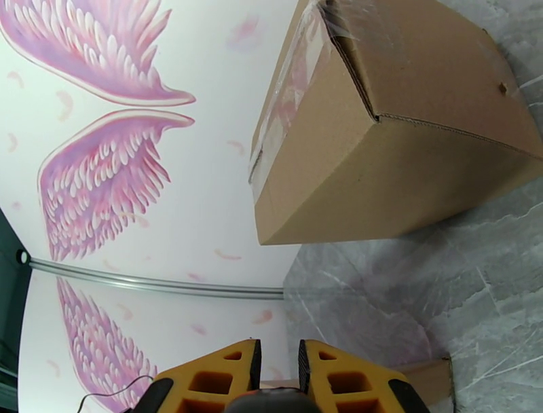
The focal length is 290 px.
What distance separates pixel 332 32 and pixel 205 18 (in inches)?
11.82

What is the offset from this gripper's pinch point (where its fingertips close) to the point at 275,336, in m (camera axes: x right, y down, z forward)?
(-0.012, 0.344, 0.717)

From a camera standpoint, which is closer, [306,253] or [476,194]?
[476,194]

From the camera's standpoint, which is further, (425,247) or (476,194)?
(425,247)

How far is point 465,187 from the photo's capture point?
5.95 inches

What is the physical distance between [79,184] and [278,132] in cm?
55.1

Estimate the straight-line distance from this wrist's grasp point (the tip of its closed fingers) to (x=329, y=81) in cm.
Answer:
10.0

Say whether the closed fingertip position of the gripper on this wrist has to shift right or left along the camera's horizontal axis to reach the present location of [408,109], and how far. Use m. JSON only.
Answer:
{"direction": "right", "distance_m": 0.043}

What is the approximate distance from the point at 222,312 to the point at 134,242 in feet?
1.13

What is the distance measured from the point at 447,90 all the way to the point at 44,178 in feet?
2.40

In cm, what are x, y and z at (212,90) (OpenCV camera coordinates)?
(-9.8, -17.1, 39.3)

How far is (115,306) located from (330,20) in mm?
942

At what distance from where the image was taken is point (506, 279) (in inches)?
6.18

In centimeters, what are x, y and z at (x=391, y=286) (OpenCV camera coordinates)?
(13.6, 9.6, 31.9)

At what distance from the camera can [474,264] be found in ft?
0.64

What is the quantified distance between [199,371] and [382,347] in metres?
0.32

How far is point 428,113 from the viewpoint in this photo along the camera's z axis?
0.09 meters

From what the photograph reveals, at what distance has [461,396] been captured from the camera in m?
0.16

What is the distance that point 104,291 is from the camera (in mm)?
781

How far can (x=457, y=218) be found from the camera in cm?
22.2

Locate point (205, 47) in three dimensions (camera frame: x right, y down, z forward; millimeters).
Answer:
(-101, -217, 340)

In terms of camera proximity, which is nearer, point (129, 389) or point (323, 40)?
point (323, 40)

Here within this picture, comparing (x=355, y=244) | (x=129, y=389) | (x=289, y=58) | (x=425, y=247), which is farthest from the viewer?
(x=129, y=389)

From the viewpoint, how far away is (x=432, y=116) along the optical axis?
0.296ft

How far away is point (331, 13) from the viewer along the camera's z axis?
100 mm

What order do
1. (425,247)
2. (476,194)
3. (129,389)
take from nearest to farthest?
(476,194), (425,247), (129,389)

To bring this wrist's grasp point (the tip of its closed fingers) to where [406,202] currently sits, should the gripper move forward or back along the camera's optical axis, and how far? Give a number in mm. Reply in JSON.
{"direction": "forward", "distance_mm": 84}
